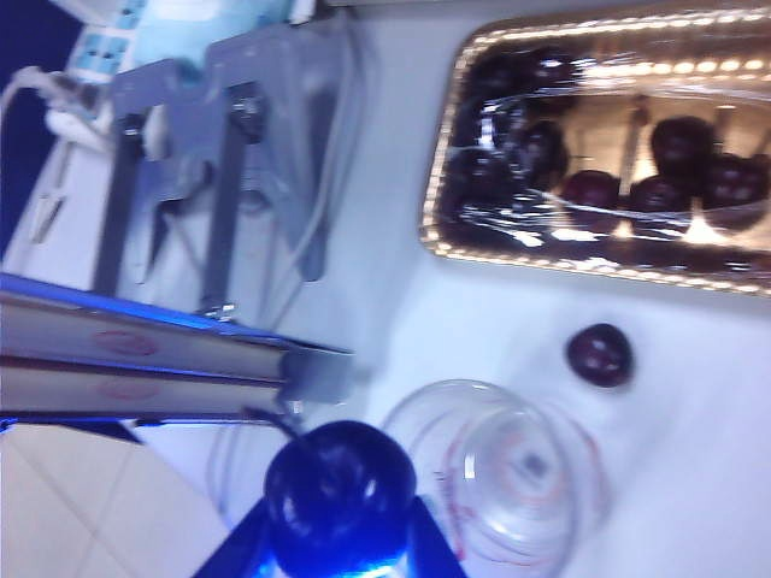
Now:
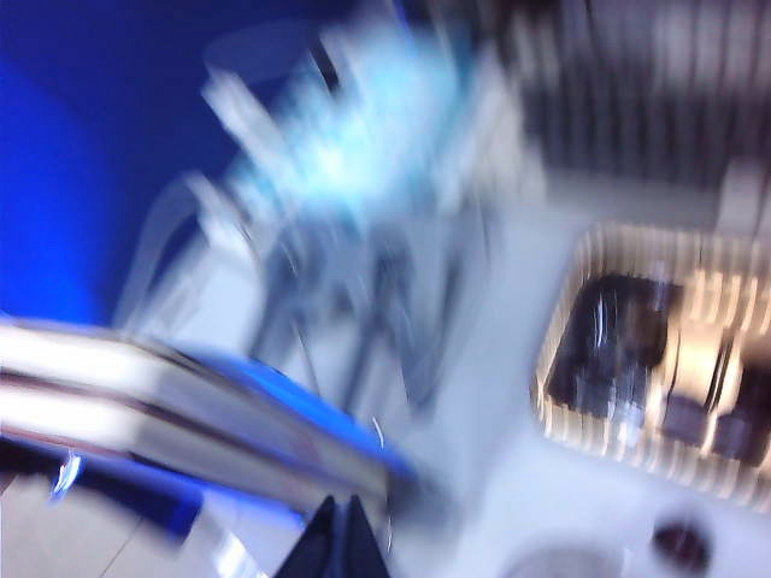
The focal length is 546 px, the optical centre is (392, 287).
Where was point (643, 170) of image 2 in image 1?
out of view
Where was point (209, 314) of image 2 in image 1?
[84, 224]
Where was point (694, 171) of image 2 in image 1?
out of view
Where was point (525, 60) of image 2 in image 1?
out of view
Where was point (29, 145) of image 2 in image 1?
out of view
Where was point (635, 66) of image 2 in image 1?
out of view
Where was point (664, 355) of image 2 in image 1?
[563, 160]
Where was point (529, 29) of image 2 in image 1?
out of view
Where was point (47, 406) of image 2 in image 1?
out of view
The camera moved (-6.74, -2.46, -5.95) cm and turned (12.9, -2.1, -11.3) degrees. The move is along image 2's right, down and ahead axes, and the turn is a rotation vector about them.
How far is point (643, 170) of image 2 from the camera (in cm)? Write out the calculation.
Match in image 1: out of view, so can't triangulate
Depth ≈ 38.0 cm
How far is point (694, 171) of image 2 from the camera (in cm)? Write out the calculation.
Match in image 1: out of view, so can't triangulate
Depth ≈ 36.2 cm
